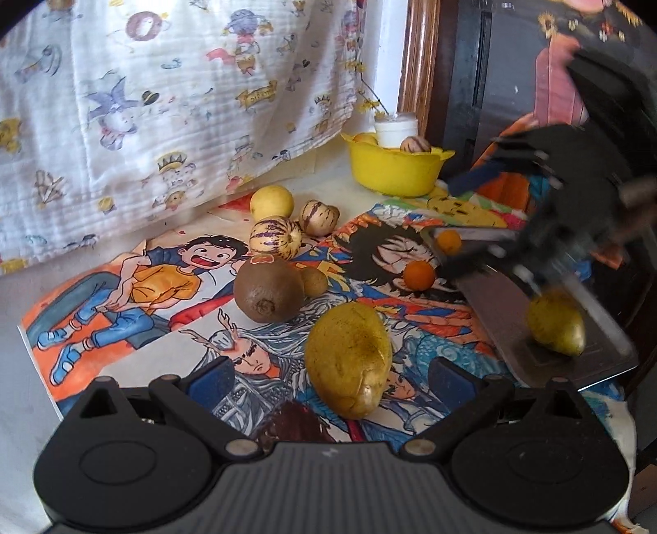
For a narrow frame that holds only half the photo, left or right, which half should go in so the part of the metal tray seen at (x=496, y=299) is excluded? left
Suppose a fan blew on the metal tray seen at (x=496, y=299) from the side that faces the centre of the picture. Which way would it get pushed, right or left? right
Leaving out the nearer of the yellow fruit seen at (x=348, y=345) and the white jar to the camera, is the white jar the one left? yes
